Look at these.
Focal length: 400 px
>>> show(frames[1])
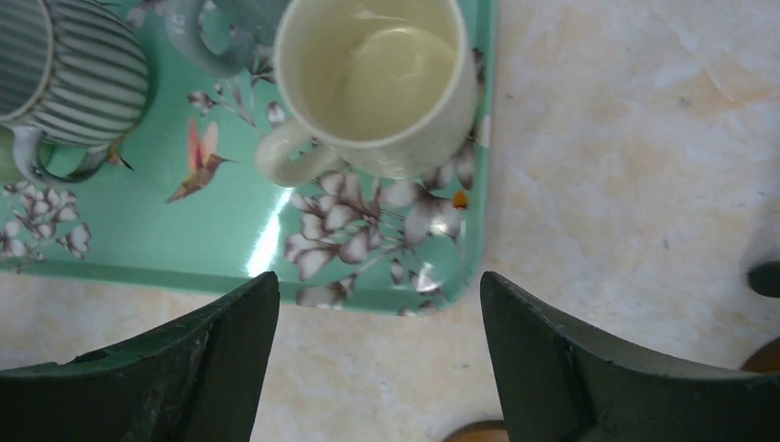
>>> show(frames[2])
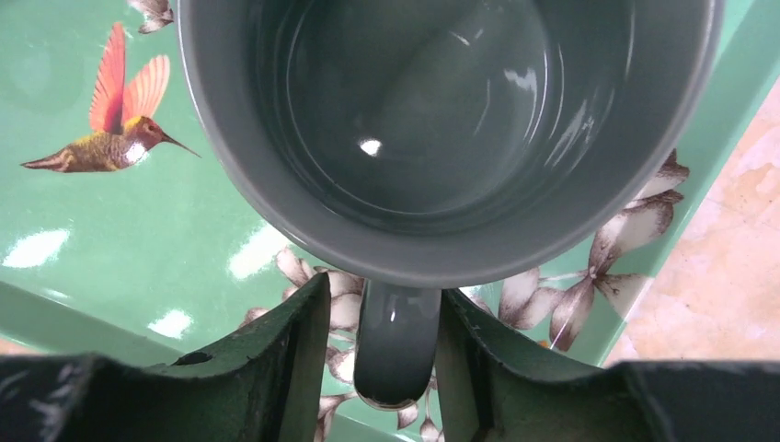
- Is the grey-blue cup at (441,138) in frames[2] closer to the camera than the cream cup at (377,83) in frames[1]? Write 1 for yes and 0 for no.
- 1
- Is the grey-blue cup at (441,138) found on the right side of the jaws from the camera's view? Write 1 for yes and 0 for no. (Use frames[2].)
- 1
